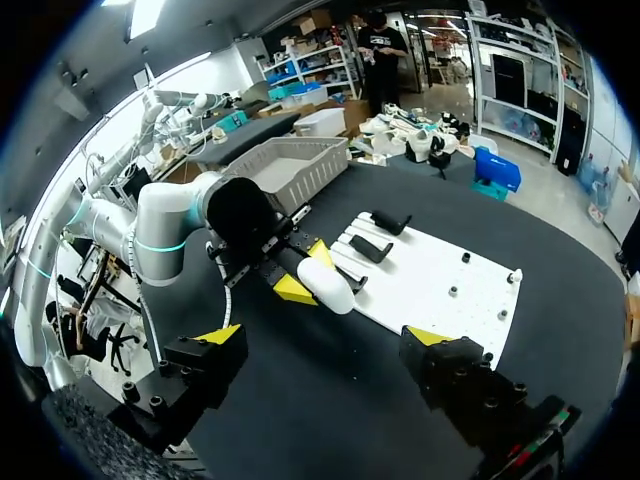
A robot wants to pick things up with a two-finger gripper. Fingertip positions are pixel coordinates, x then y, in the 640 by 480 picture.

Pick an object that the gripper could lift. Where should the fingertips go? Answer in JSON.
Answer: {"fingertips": [[363, 265], [377, 244]]}

